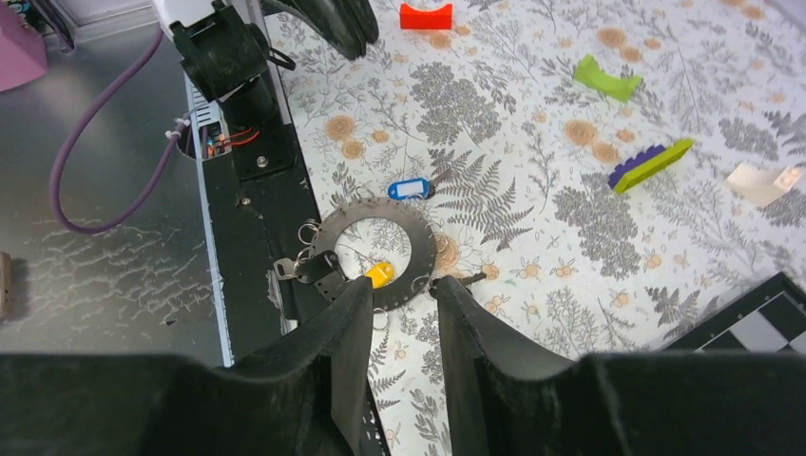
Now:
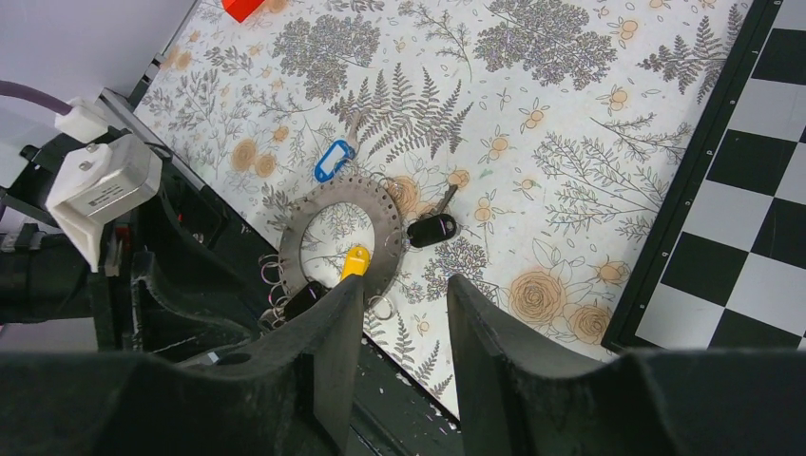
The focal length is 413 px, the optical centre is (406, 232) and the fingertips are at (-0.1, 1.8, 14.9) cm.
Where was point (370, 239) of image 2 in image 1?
[401, 266]
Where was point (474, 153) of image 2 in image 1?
[511, 263]
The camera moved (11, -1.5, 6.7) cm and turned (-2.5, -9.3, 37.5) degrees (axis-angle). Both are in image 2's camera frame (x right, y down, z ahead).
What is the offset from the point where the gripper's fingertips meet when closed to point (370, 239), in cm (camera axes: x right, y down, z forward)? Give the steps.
In image 1: (401, 266)
Lens distortion: small
With the camera's turn undone = (401, 266) rotated by (2.5, 9.3, -37.5) degrees = (480, 224)
Disparity in x = 480 - 370 = 110 px
Pixels from centre = 480 - 406 = 74 px
Depth = (focal length * move right - pixels from centre * move ahead) / disparity = (413 * 11 - 74 * 6.7) / 110 = (4543 - 495.8) / 110 = 4047.2 / 110 = 36.8 cm
Right of the camera = (x - centre x) * depth / focal length = (370 - 406) * 36.8 / 413 = -3.2 cm
Down from the camera = (y - centre y) * depth / focal length = (239 - 232) * 36.8 / 413 = 0.6 cm
Offset = (right, down, depth) - fingertips = (-3.2, 0.6, 36.8) - (-0.1, 1.8, 14.9) = (-3.1, -1.2, 21.9) cm
Between the fingers? no
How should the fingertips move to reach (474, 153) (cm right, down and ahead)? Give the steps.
In image 1: (511, 263)
Lens distortion: small
With the camera's turn undone = (511, 263) rotated by (2.5, 9.3, -37.5) degrees = (573, 151)
Disparity in x = 573 - 474 = 99 px
Pixels from centre = 573 - 406 = 167 px
Depth = (focal length * move right - pixels from centre * move ahead) / disparity = (413 * 11 - 167 * 6.7) / 99 = (4543 - 1118.9) / 99 = 3424.1 / 99 = 34.6 cm
Right of the camera = (x - centre x) * depth / focal length = (474 - 406) * 34.6 / 413 = 5.7 cm
Down from the camera = (y - centre y) * depth / focal length = (153 - 232) * 34.6 / 413 = -6.6 cm
Offset = (right, down, depth) - fingertips = (5.7, -6.6, 34.6) - (-0.1, 1.8, 14.9) = (5.8, -8.4, 19.7) cm
Between the fingers? no
